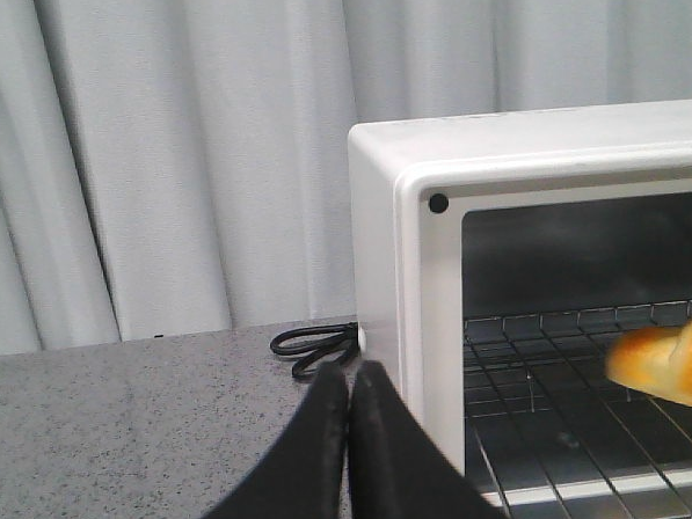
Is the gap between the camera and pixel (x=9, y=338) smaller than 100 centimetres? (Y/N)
Y
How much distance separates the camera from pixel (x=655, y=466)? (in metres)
0.319 metres
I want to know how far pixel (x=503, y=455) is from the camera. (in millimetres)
352 millimetres
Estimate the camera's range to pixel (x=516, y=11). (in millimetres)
536 millimetres
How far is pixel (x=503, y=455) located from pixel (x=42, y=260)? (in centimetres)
45.1 centimetres
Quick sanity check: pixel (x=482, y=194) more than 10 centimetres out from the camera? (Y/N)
Y
